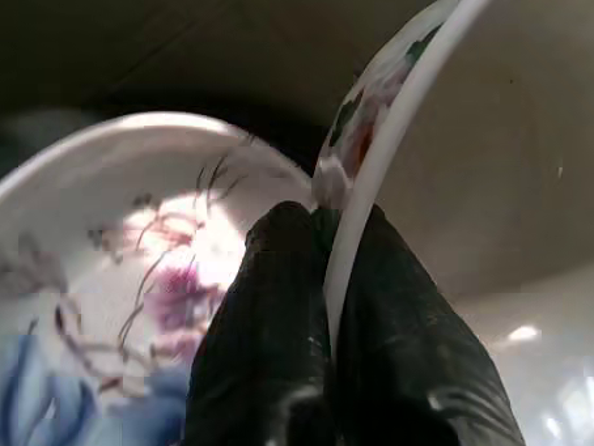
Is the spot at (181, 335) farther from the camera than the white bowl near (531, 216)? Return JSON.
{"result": true}
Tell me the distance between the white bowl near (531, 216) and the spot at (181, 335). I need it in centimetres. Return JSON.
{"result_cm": 11.3}
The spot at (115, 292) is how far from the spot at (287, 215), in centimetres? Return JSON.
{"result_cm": 10.5}
